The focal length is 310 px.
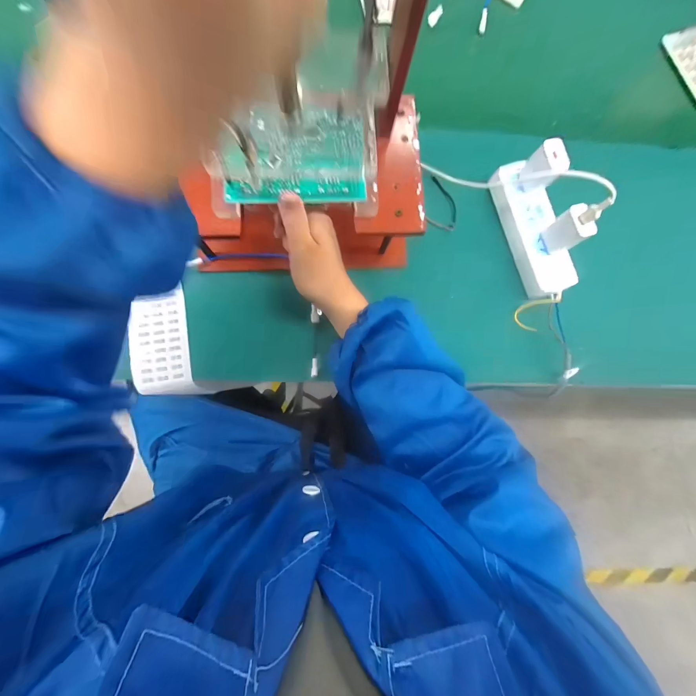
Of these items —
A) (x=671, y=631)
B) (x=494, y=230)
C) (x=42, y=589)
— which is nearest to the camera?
(x=42, y=589)

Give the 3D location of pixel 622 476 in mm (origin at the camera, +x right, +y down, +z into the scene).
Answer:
(974, 457, 1108)

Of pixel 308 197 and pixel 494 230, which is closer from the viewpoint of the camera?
pixel 308 197

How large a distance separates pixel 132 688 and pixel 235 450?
1.146 ft

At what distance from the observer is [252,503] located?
29.4 centimetres

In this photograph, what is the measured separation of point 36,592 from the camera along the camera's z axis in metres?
0.156

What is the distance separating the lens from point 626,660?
19.1 centimetres

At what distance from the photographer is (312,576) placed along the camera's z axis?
0.199 metres

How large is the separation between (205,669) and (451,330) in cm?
46.4

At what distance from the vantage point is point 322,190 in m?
0.287

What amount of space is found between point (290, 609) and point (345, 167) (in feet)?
1.101

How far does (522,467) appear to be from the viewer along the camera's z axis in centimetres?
31.6

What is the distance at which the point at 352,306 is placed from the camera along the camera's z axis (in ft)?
1.031

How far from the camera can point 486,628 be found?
0.170 meters

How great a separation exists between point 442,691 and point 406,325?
23.9 cm

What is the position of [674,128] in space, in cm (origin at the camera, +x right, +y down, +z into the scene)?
(50.7, -34.0, 48.4)

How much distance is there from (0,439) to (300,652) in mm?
196

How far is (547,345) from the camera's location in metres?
0.402

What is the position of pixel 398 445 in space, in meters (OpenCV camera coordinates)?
(0.055, 0.107, 0.342)

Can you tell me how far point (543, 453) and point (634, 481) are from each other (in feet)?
1.093

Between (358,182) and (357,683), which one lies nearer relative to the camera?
(357,683)

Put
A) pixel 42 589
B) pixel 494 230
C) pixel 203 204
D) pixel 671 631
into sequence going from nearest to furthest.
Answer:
pixel 42 589, pixel 203 204, pixel 494 230, pixel 671 631

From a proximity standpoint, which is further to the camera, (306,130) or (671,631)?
(671,631)
